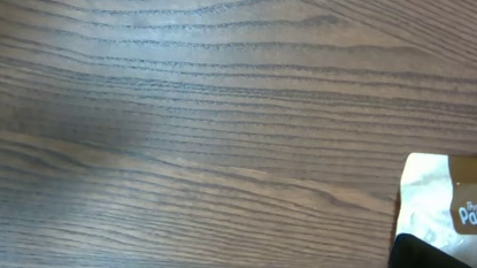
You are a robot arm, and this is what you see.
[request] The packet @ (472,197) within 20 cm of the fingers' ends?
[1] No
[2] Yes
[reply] [1]
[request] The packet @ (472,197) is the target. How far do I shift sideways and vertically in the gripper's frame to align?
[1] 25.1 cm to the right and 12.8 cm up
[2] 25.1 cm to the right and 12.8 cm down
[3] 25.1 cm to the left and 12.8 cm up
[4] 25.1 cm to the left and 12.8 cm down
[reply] [2]
